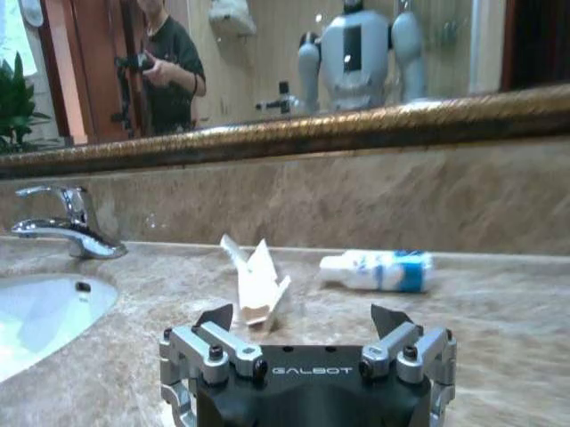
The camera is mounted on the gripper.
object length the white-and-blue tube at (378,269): 14 centimetres
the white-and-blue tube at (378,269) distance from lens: 37 centimetres
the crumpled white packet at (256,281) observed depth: 37 centimetres
